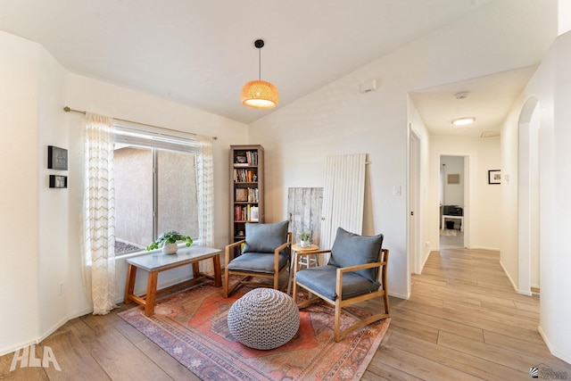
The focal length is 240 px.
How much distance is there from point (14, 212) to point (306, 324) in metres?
2.71

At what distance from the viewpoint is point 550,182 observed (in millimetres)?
2021

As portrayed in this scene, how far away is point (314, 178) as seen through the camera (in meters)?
3.75

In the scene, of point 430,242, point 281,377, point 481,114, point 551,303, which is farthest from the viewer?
point 430,242

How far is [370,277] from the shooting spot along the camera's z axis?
7.87ft

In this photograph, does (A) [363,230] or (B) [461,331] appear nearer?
(B) [461,331]

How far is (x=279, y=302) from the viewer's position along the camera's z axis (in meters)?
2.07

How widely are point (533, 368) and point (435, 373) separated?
73 cm

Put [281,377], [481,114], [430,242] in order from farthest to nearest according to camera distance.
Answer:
[430,242]
[481,114]
[281,377]

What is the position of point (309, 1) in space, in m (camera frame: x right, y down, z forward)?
(0.21, -1.66, 2.13)

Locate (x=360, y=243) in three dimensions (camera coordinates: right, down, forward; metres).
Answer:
(0.78, 0.54, 2.51)

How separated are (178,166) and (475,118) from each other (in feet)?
15.3

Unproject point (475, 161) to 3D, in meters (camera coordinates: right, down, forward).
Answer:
(4.10, -0.63, 5.25)

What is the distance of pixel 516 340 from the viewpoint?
2117mm

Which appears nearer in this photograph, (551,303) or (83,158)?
(551,303)

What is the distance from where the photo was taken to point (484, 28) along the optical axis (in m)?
2.43

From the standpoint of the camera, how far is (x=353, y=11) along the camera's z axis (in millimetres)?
2305

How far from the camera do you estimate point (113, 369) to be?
1800 millimetres

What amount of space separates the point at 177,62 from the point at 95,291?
2582 millimetres

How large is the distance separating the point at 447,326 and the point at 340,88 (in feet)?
10.1

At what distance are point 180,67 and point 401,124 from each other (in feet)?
8.70

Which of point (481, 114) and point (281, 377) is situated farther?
point (481, 114)

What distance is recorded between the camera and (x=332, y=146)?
3547mm
